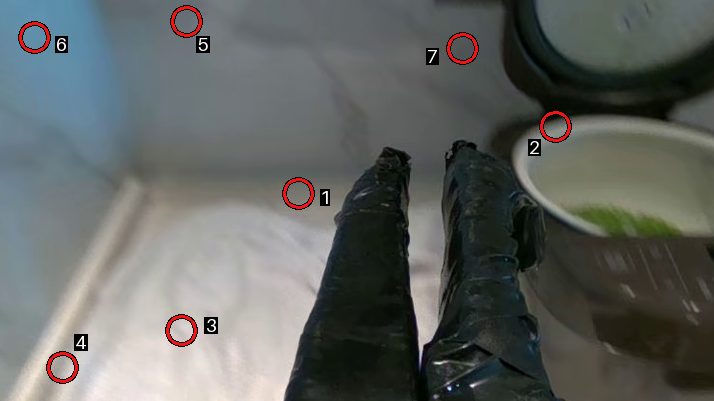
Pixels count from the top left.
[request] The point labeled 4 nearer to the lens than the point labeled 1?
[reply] Yes
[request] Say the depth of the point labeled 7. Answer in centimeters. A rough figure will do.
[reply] Around 78 cm
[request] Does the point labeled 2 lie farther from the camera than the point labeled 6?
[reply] Yes
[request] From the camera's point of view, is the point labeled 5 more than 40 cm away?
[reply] Yes
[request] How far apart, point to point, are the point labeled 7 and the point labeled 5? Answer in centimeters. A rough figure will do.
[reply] Around 33 cm
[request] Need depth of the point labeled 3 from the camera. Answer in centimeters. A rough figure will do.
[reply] Around 65 cm
